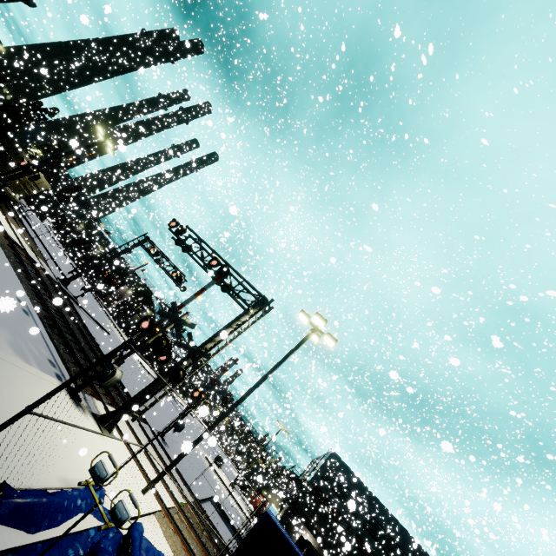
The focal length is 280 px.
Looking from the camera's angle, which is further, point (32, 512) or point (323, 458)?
point (323, 458)

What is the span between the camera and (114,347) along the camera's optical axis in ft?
101

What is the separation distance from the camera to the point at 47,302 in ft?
56.9

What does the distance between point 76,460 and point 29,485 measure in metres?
2.45

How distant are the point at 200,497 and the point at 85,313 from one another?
67.8 feet

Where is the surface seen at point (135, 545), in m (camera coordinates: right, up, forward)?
(-3.38, -6.36, 6.62)

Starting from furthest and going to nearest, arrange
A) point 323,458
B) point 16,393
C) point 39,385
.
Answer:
point 323,458
point 39,385
point 16,393

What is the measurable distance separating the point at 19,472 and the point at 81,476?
2313 mm

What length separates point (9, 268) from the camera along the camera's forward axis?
1542cm

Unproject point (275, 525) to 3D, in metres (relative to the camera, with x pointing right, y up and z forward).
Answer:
(-0.07, -8.31, 9.35)

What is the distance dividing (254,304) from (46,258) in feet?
93.1

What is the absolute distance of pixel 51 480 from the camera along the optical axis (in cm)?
622

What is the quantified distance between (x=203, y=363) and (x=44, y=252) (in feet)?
108

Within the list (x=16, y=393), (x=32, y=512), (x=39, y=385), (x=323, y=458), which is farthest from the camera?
(x=323, y=458)

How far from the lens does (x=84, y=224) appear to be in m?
63.5

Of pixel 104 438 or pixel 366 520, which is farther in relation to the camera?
pixel 366 520

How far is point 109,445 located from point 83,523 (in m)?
4.78

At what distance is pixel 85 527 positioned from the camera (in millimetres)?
6176

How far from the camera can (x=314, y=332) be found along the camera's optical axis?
14.3 m

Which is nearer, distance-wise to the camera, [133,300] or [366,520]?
[366,520]

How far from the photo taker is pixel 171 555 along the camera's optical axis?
9.35 m

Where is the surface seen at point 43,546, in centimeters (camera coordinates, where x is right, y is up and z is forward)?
(-424, -485, 501)

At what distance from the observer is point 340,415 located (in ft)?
26.4
